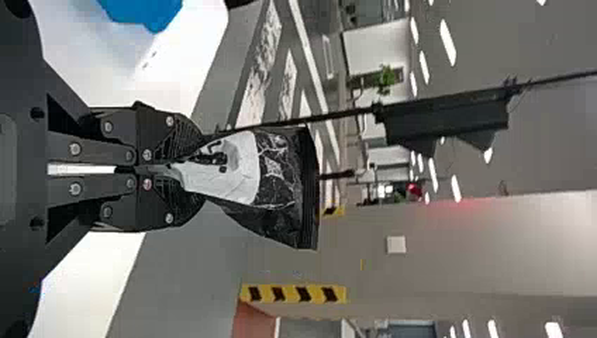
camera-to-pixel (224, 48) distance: 8.1 feet.
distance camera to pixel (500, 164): 13.2 feet.
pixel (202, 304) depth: 5.9 feet.
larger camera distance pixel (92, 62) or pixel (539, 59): Pixel (539, 59).
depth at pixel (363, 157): 28.9 feet.
